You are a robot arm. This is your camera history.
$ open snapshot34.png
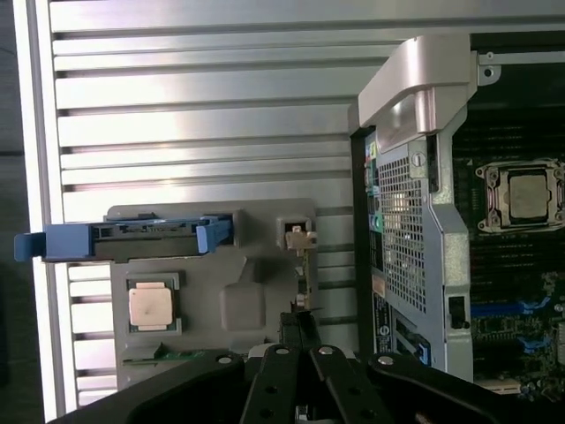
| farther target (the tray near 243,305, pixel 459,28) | pixel 459,28 |
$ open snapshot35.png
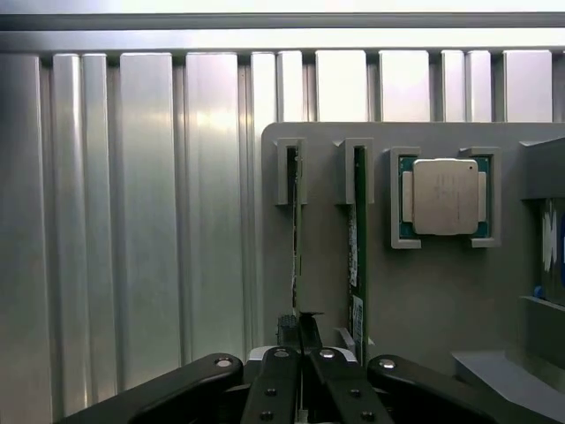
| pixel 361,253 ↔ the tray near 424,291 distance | 5.5 cm |
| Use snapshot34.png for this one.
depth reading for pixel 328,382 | 8.8 cm |
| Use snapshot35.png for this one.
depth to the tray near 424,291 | 21.0 cm |
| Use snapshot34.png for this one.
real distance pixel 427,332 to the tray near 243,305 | 12.6 cm |
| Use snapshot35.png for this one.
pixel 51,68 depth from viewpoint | 21.1 cm |
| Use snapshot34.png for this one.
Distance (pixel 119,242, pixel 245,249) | 16.4 cm |
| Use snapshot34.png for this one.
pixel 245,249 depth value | 36.6 cm |
